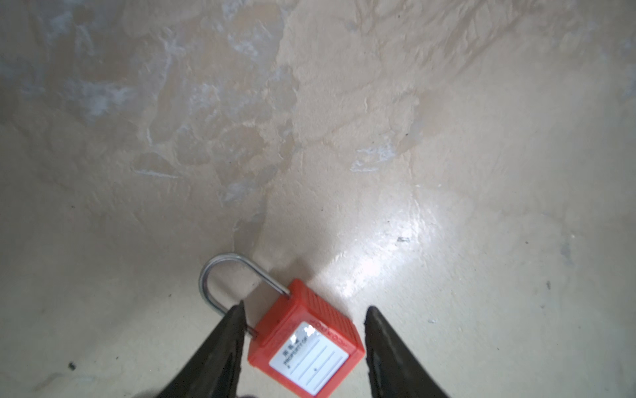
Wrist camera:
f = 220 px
Do you agree or disagree: the gripper isn't to the right of the shackle in the wrist camera image.
1. agree
2. disagree

2.

Would shifting the gripper to the left, as the camera sees it, shrink its sideways misalignment with the shackle?
1. no
2. yes

2.

